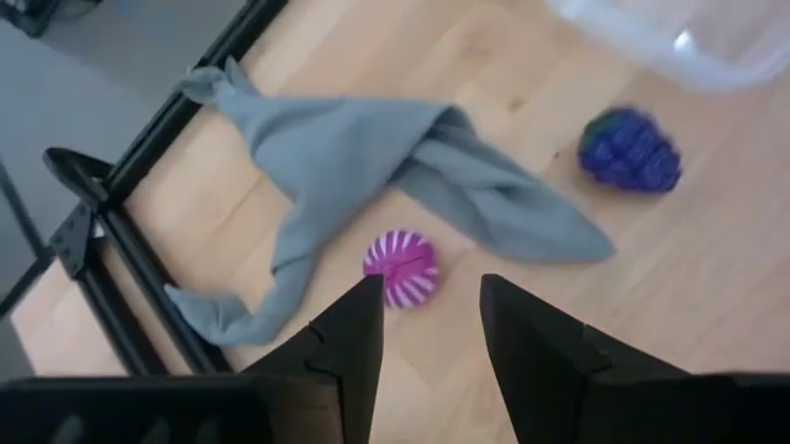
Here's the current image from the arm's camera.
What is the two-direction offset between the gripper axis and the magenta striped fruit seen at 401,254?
Left 0.8 centimeters and down 5.4 centimeters

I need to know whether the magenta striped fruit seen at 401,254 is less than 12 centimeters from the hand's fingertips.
No

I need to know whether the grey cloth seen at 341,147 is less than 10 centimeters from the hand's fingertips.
No

